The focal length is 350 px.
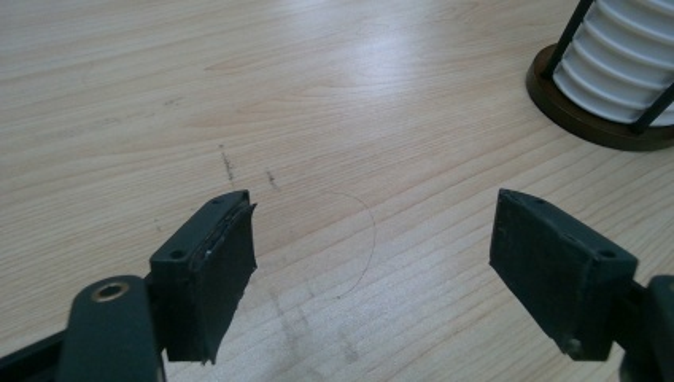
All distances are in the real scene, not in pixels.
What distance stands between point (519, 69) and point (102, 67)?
0.31 meters

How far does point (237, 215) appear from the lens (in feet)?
0.28

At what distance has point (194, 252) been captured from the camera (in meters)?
0.07

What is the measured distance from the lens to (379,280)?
16.2cm

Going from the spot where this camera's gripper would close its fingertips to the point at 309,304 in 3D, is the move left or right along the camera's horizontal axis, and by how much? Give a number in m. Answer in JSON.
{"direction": "left", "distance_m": 0.022}

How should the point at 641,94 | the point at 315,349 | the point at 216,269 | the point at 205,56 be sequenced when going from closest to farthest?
the point at 216,269 → the point at 315,349 → the point at 641,94 → the point at 205,56

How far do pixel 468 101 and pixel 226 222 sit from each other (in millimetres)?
208

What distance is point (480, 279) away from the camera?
163mm

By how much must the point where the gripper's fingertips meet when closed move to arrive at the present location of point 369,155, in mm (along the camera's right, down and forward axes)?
(10, -29, 94)

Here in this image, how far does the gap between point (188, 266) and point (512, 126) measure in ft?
0.73

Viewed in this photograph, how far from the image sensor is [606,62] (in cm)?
19.7

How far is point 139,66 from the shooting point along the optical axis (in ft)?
0.84

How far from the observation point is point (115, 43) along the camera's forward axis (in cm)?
27.1

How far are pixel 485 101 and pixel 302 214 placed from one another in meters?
0.15

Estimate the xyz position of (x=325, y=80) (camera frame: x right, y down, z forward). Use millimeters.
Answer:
(-9, -80, 249)

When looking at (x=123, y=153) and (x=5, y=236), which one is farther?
(x=123, y=153)

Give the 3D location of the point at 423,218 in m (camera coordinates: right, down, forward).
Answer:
(0.046, 0.015, 0.183)

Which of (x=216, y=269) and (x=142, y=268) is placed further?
(x=142, y=268)

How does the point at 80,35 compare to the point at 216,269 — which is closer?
the point at 216,269

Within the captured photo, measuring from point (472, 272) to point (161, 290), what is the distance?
142 millimetres

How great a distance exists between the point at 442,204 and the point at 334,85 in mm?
117

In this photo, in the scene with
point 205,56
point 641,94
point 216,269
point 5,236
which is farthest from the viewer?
point 205,56

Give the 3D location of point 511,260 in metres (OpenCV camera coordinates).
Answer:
(0.046, 0.018, 0.092)

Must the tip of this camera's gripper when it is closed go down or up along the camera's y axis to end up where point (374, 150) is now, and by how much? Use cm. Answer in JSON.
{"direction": "up", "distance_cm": 3.2}

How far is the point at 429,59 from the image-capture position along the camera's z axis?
0.875 feet

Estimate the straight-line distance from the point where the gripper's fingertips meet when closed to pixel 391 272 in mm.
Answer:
62

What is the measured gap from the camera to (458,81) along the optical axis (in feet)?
0.82
